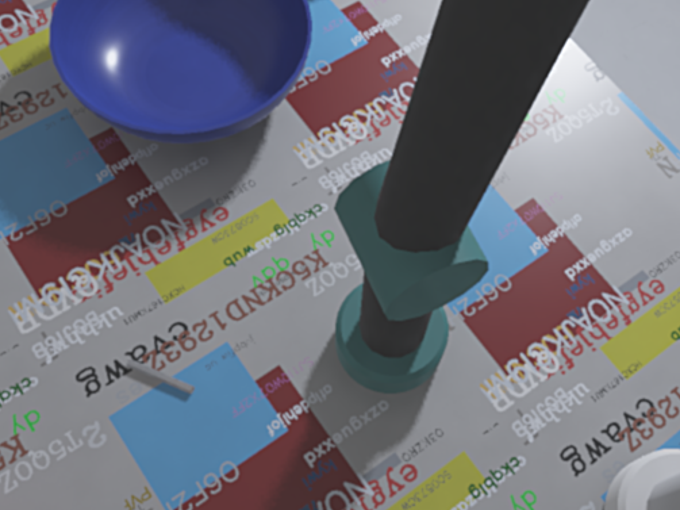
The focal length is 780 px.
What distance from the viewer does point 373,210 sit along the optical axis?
0.394 m

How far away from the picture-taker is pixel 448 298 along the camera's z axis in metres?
0.420

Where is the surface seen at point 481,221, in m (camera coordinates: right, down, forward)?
(0.113, -0.027, 0.613)

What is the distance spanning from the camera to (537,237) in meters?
0.608

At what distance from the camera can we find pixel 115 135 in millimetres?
642

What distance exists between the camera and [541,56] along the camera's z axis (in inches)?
10.21

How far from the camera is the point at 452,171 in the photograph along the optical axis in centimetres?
31.7

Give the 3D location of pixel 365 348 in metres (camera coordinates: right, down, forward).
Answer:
(0.018, 0.064, 0.532)

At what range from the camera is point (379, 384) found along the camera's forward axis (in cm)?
53.3

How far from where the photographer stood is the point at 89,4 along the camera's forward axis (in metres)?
0.652

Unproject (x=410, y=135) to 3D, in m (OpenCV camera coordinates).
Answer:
(0.029, -0.049, 0.321)

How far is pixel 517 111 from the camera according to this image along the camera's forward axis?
287 mm
